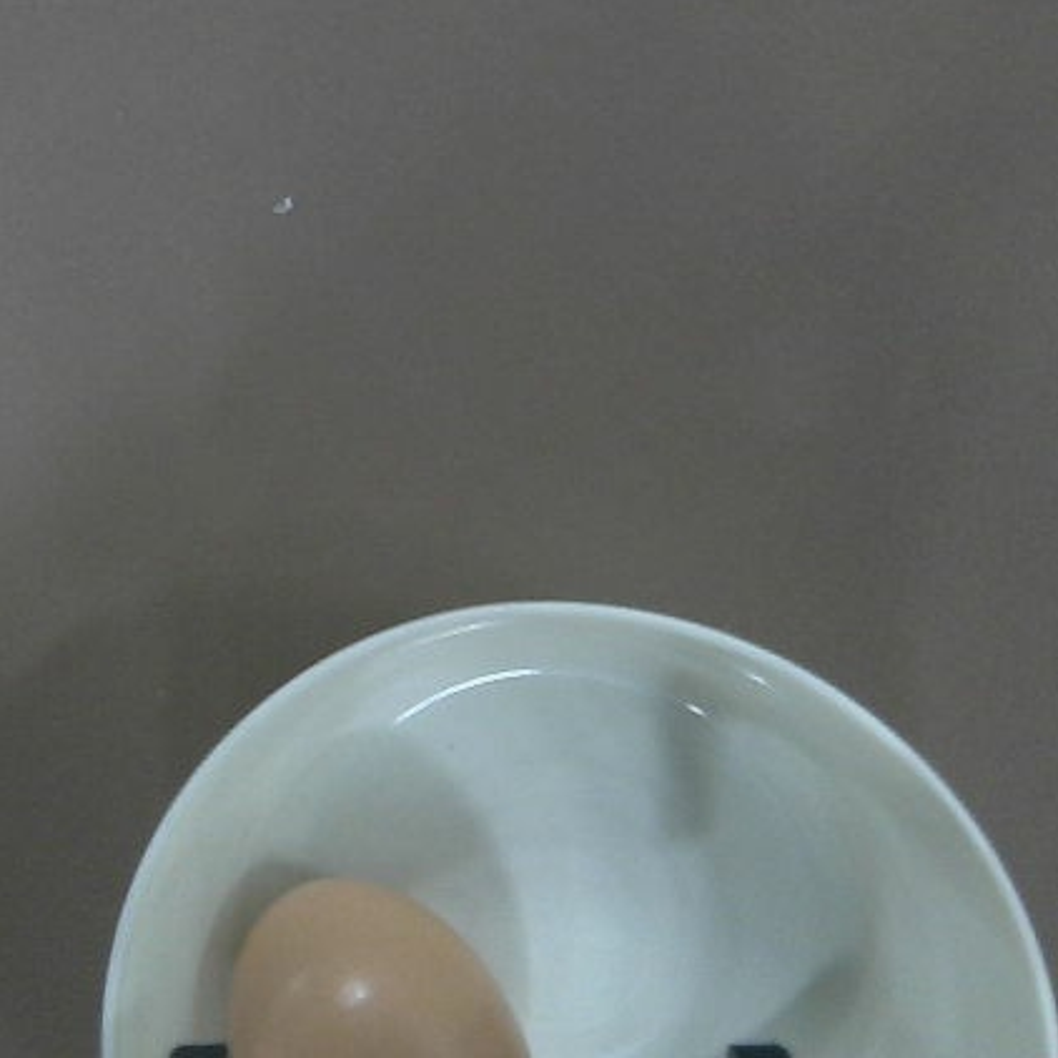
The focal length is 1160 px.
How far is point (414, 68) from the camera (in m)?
0.19
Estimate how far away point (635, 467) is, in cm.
18.8
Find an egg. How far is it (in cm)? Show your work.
Pixel: (347, 968)
Opposite edges: (234, 967), (485, 967)
Apparent size = 485 - 234 = 251 px
Real size ≈ 3.6 cm
Depth = focal length · real size / apparent size = 1160 · 3.6 / 251 = 16.6 cm
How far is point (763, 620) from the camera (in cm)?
18.6
